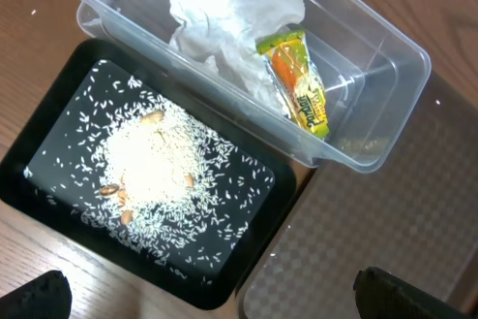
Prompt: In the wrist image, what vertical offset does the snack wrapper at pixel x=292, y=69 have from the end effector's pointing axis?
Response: 1.0 inches up

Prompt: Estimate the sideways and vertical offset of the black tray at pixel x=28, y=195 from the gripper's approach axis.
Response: 7.7 inches left, 3.7 inches down

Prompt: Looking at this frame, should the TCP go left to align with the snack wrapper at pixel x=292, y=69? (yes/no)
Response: no

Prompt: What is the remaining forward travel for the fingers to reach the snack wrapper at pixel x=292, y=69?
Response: ~11.3 inches

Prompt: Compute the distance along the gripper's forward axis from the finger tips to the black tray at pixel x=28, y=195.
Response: ~8.7 inches

